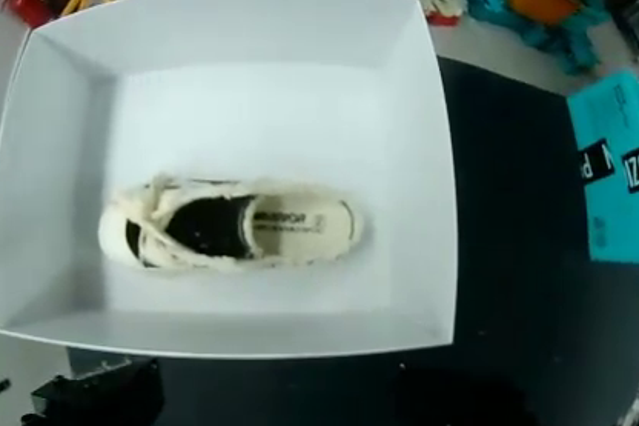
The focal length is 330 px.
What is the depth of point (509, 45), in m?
1.12
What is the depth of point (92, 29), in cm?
23.5
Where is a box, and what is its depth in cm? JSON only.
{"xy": [252, 80], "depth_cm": 34.3}
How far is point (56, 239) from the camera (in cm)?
30.4
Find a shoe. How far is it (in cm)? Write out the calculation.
Location: (169, 223)
Edges: (229, 270), (231, 182)
Size in pixels = sqrt((231 - 229)^2 + (270 - 182)^2) = 88 px
Actual size: about 7.1 cm
Distance = focal length * actual size / size in pixels = 330 * 7.1 / 88 = 26.6 cm
